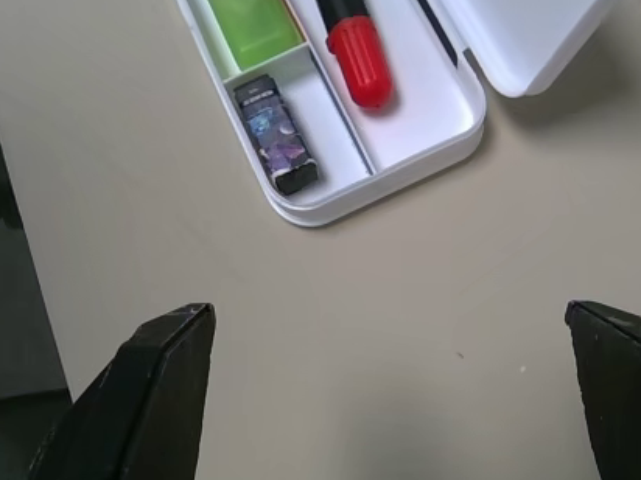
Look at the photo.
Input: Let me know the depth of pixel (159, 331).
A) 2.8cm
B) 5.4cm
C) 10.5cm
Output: C) 10.5cm
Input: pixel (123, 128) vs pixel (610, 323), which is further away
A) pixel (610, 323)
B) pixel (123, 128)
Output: B) pixel (123, 128)
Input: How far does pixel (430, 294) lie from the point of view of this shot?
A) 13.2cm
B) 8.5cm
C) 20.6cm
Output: C) 20.6cm
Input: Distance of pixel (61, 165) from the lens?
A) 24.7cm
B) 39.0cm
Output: A) 24.7cm
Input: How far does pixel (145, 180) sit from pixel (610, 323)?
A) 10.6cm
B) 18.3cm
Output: B) 18.3cm
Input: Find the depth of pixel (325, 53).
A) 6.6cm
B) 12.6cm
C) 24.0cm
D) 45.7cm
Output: C) 24.0cm
